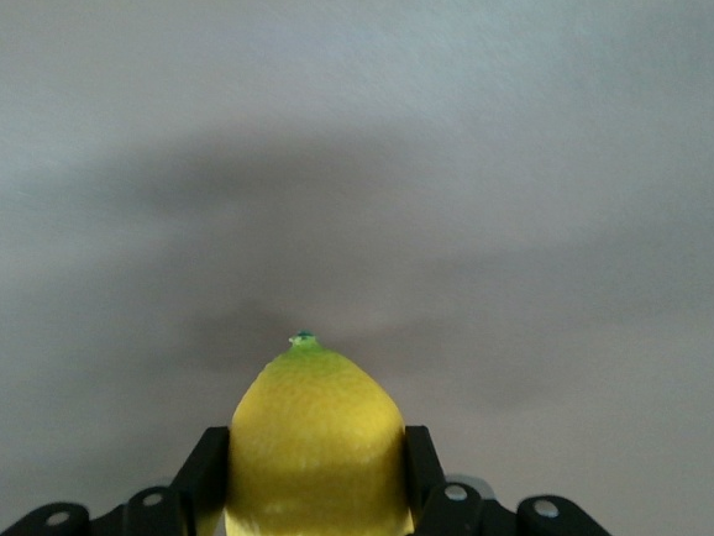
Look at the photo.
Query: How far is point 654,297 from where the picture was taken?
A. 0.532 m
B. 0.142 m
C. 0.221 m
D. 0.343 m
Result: C.
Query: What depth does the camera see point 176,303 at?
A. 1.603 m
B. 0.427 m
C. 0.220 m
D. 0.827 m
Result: C.
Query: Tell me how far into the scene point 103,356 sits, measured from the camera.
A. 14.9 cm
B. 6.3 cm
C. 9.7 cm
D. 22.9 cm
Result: D.
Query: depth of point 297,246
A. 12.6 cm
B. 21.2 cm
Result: B.
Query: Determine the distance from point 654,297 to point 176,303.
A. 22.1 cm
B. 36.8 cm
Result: A.
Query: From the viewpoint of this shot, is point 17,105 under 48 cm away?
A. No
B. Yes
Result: B.
